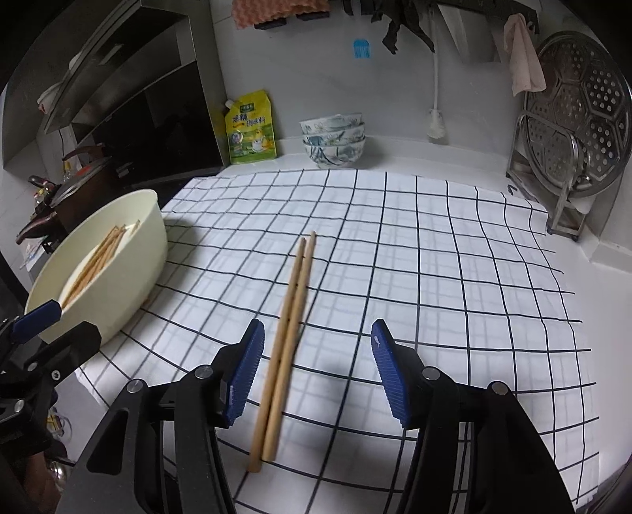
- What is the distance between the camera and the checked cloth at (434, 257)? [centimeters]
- ~24.1 centimeters.
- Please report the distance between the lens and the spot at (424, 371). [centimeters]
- ~7.5 centimeters.
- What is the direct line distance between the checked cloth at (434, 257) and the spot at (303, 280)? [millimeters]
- ~142 millimeters.
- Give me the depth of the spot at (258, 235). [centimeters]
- ~30.0 centimeters.
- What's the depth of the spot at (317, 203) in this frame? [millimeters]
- ~339 millimeters.
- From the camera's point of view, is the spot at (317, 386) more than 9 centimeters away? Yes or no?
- Yes.
